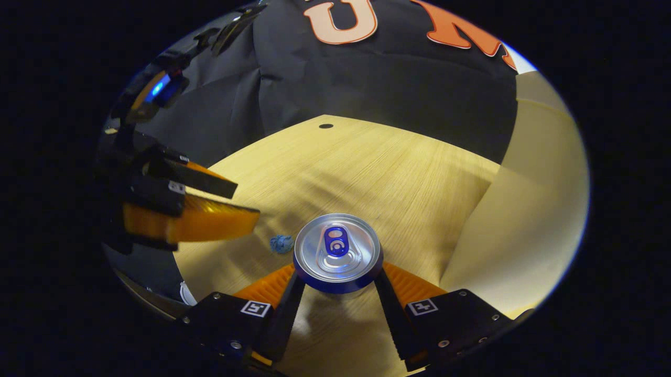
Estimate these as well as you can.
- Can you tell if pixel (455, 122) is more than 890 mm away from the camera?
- No
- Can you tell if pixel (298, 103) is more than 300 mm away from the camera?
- Yes
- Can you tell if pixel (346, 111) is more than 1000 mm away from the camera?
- No
